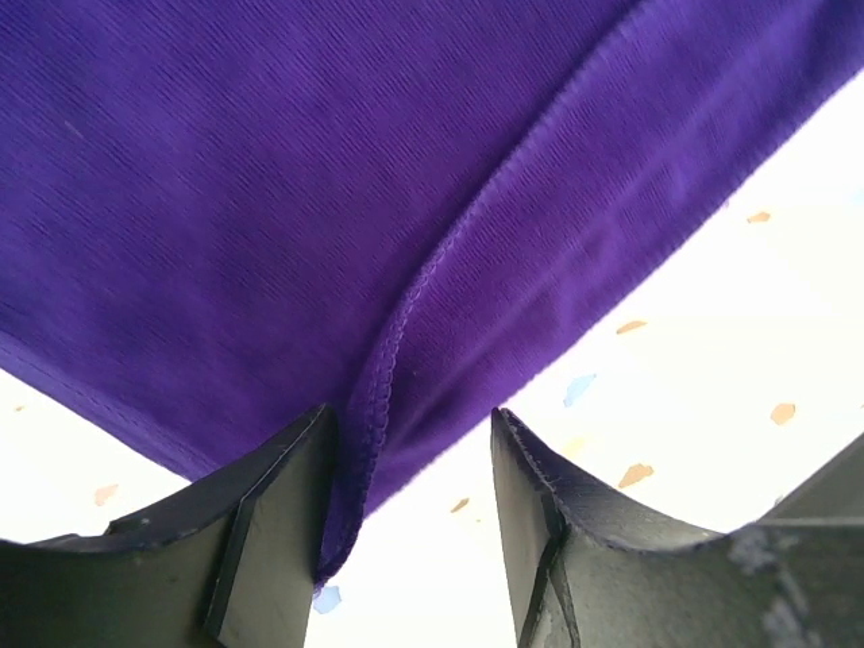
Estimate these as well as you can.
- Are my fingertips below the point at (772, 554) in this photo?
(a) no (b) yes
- a
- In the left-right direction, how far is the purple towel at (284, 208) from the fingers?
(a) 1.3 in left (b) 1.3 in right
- a
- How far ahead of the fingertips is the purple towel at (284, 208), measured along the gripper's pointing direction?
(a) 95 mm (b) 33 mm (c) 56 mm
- b
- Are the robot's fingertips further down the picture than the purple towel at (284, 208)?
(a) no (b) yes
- b
